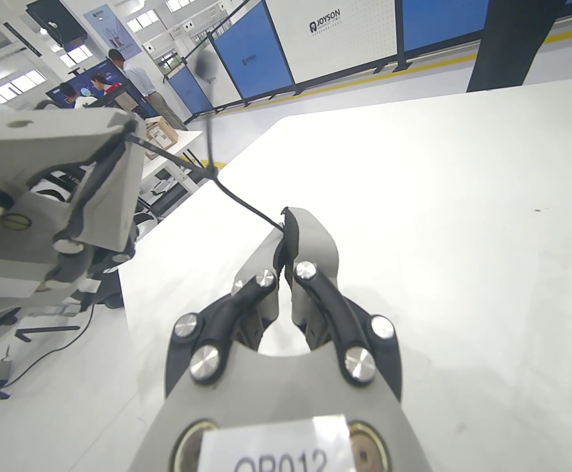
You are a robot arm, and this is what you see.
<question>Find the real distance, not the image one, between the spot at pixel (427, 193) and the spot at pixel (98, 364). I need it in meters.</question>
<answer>2.088</answer>
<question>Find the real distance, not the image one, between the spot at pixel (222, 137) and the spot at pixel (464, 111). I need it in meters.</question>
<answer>3.088</answer>
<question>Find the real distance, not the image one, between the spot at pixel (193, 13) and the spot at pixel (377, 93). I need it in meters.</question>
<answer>4.334</answer>
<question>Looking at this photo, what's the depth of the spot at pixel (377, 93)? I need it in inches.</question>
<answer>68.6</answer>
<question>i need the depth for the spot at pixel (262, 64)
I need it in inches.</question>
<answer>108.1</answer>
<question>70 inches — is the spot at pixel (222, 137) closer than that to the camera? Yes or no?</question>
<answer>no</answer>
